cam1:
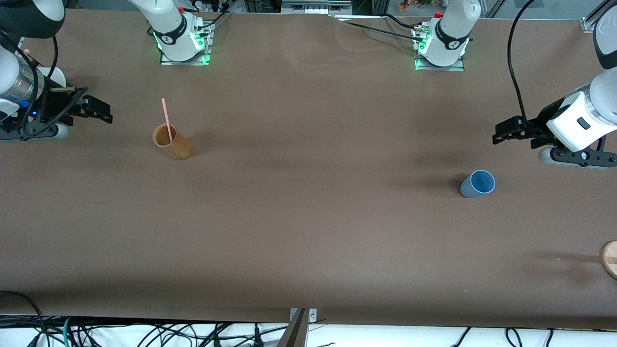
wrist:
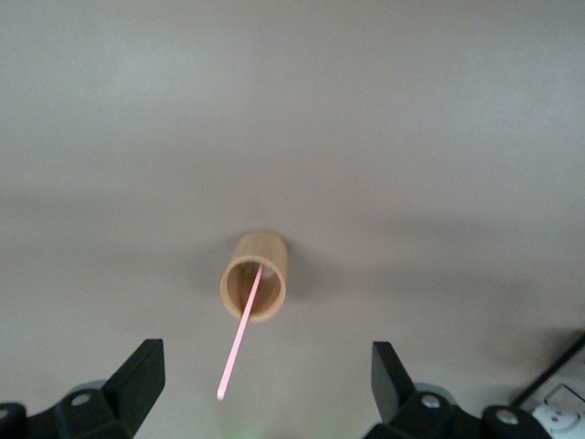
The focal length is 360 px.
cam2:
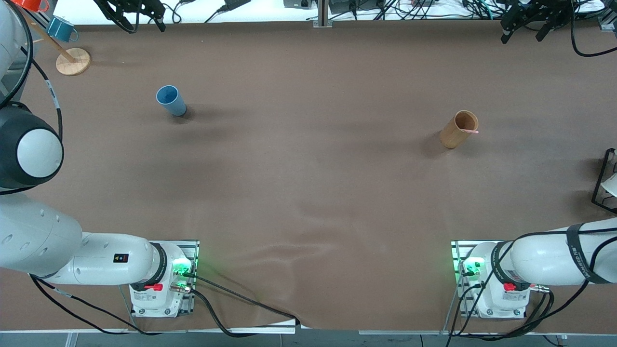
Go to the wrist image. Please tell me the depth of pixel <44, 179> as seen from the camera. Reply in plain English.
It's about 52.2 cm away.

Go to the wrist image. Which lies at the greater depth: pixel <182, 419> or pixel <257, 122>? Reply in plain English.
Pixel <182, 419>, I'd say.

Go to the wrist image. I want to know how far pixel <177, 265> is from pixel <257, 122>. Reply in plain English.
Roughly 25.3 cm.

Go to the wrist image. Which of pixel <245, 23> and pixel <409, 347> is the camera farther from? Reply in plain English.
Pixel <409, 347>, it's more distant.

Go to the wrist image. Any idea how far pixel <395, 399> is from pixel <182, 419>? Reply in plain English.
63.5 cm or so.

